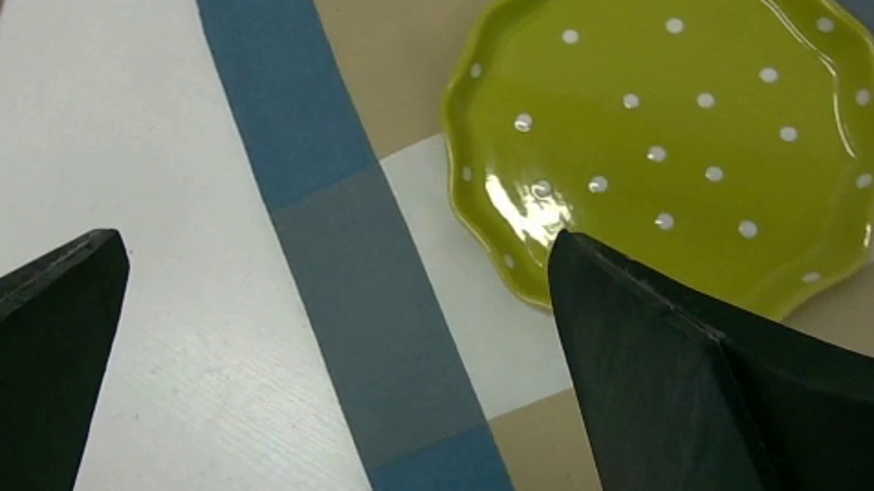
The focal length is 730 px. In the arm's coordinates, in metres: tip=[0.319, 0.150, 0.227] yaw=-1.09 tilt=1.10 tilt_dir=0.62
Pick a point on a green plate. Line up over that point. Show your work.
Green plate: pixel (666, 98)
Going straight down, the gripper lands at: (461, 280)
Offset right in the image ≈ 0.102 m
Offset up in the image ≈ 0.083 m
Image right, in the arm's axes = (cos(yaw), sin(yaw)) = (cos(-1.09), sin(-1.09)) = (0.462, -0.887)
Image up, in the arm's axes = (-sin(yaw), cos(yaw)) = (0.887, 0.462)
Move = offset right · image right + offset up · image up = 0.102 · (0.462, -0.887) + 0.083 · (0.887, 0.462) = (0.121, -0.052) m
New position = tip + move = (0.319, 0.150) + (0.121, -0.052) = (0.440, 0.098) m
Distance to move = √(0.121² + (-0.052)²) = 0.132 m
Lined up before the move (within 0.02 m)? 0.132 ≥ 0.02, so no
